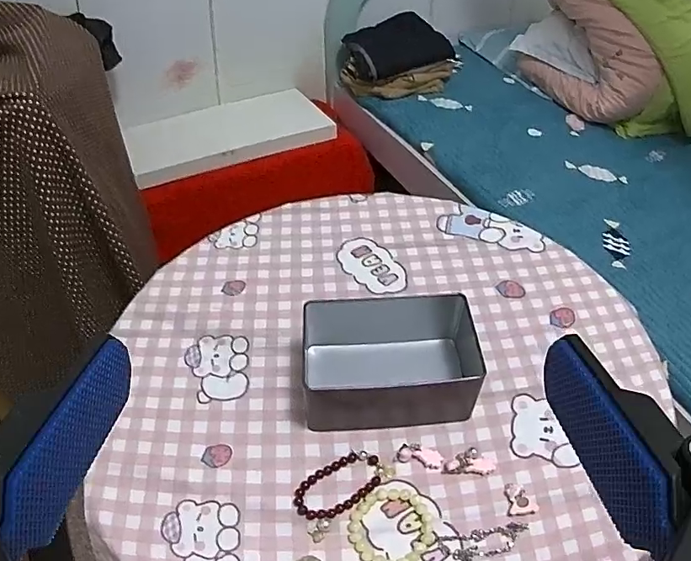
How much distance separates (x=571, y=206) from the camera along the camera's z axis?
3.633 ft

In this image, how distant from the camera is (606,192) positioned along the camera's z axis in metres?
1.147

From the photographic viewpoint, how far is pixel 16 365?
2.980ft

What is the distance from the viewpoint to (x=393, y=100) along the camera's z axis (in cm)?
147.2

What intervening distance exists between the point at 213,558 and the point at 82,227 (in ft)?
2.103

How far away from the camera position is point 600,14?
1.243 meters

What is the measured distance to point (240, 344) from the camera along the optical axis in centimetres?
49.7

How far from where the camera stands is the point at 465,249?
1.949ft

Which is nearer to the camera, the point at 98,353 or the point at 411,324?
the point at 98,353

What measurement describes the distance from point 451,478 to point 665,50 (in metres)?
1.378

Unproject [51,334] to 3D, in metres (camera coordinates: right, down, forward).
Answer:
(-0.555, 0.122, 0.872)

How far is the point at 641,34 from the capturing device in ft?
3.883

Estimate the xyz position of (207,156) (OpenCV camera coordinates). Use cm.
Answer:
(-37.1, -32.7, 132.3)

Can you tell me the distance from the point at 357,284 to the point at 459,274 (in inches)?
4.47

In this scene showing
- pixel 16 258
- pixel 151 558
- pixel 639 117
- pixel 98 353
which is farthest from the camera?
pixel 639 117

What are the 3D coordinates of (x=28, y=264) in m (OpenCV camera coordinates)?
(-0.543, -0.008, 0.770)

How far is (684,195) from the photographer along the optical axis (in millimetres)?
1131

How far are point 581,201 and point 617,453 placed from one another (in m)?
1.171

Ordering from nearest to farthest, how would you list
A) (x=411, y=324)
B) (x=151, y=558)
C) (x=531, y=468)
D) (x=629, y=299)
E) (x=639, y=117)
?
(x=151, y=558) → (x=531, y=468) → (x=411, y=324) → (x=629, y=299) → (x=639, y=117)

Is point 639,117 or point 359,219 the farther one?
point 639,117

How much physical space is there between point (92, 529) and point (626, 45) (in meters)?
1.578

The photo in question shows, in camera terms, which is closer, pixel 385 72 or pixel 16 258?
pixel 16 258
